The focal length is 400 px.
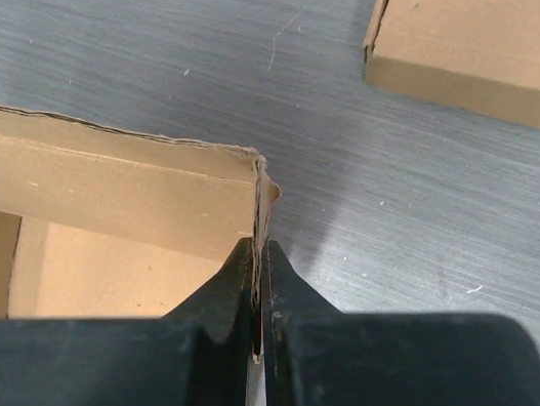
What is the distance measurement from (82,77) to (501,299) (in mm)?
438

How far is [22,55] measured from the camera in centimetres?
41.8

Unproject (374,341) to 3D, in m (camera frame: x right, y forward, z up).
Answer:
(0.009, 0.033, -0.011)

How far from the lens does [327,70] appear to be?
1.134ft

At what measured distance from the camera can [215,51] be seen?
0.368m

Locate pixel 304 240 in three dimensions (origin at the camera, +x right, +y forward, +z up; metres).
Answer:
(0.031, 0.363, -0.033)

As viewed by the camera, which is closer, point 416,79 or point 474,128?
point 416,79

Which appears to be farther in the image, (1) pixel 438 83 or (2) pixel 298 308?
(1) pixel 438 83

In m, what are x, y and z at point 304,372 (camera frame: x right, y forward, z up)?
(0.003, 0.033, -0.014)

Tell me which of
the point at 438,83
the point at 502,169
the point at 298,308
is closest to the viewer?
the point at 298,308

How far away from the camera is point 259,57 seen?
1.177 feet

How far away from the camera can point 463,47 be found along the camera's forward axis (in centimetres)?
26.4

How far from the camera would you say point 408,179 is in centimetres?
33.8

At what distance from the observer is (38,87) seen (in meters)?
0.417

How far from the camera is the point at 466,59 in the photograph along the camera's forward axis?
0.264 meters

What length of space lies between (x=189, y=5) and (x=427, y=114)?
237 mm

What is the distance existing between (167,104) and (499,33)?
27.7cm

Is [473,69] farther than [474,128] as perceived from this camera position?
No

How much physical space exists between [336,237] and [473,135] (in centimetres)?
13.8

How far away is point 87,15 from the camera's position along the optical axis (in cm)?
39.6

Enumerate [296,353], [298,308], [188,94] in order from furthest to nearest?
[188,94], [298,308], [296,353]

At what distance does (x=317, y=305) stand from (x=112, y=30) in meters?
0.398

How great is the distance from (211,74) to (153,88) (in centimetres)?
6.2
